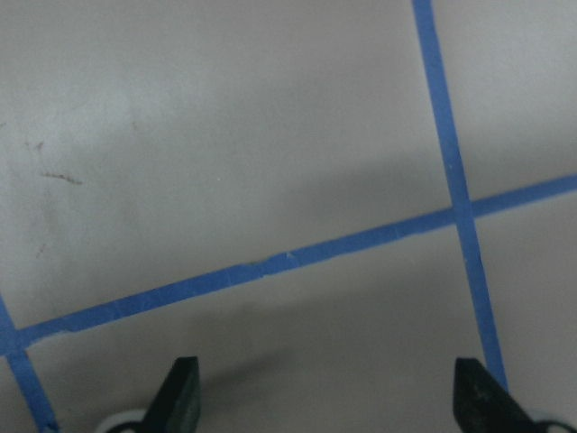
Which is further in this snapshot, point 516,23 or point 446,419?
point 446,419

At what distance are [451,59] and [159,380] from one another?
0.759 feet

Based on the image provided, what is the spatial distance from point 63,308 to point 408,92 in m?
0.213

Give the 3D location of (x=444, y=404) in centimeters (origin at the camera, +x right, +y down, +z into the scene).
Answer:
(8.9, 11.0, 24.2)

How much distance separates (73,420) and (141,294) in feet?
0.256

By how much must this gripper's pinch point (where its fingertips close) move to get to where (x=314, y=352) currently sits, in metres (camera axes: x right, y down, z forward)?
(0.000, 0.017, 0.070)

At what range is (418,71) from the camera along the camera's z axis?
0.220 meters

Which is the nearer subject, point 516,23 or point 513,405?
point 513,405

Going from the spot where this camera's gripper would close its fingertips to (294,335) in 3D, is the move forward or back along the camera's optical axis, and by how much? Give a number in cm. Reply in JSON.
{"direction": "forward", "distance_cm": 6.8}

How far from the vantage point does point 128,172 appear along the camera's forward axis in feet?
0.696

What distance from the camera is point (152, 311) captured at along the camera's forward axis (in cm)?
22.0

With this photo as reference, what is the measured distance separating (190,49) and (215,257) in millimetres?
107

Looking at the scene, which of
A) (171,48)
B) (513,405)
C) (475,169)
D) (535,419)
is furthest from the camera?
(535,419)

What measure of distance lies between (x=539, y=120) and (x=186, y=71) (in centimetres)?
19.1

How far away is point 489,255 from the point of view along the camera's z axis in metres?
0.235

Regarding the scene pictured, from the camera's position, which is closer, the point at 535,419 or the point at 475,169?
the point at 475,169

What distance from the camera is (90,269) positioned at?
0.703 feet

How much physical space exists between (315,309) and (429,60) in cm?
14.6

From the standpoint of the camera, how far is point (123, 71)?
0.680 ft

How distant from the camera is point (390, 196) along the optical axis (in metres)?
0.226

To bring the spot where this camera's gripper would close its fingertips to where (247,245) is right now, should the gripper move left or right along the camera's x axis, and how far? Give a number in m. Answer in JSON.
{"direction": "left", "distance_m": 0.036}

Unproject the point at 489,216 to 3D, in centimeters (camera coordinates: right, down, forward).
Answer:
(11.0, 0.0, 23.2)

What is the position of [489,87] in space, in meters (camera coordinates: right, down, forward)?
(0.106, -0.069, 0.225)

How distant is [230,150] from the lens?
0.708 feet

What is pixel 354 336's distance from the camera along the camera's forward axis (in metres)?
0.232

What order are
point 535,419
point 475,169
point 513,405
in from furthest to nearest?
point 535,419 > point 475,169 > point 513,405

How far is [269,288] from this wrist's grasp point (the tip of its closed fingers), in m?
0.071
